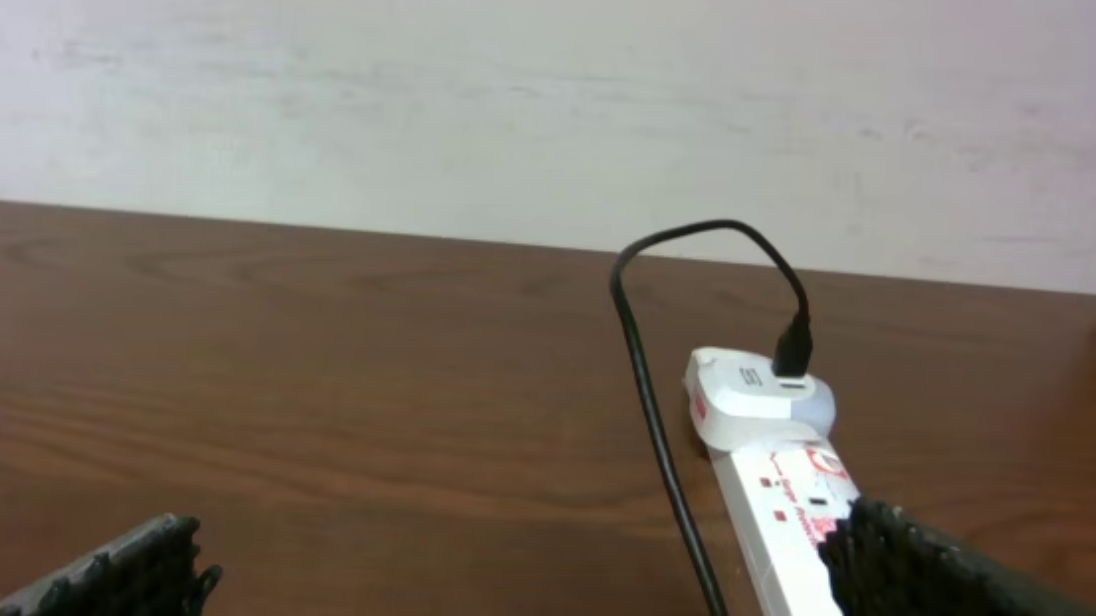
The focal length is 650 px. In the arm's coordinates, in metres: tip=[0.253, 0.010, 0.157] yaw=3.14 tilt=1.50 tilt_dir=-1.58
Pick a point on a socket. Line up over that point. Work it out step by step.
Socket: at (787, 517)
Where the gripper would land: below the image
Offset right in the image ≈ 0.143 m
Offset up in the image ≈ 0.157 m
Image right, in the arm's axes = (cos(yaw), sin(yaw)) = (cos(3.14), sin(3.14)) = (-1.000, 0.002)
Image up, in the arm's axes = (-sin(yaw), cos(yaw)) = (-0.002, -1.000)
Move = offset right × image right + offset up × image up = 0.143 × (-1.000, 0.002) + 0.157 × (-0.002, -1.000) = (-0.143, -0.157) m
Target = tip + move = (0.253, 0.010) + (-0.143, -0.157) = (0.110, -0.147) m
Length of the move = √((-0.143)² + (-0.157)²) = 0.212 m
Lined up before moving (within 0.02 m)? 0.212 ≥ 0.02, so no
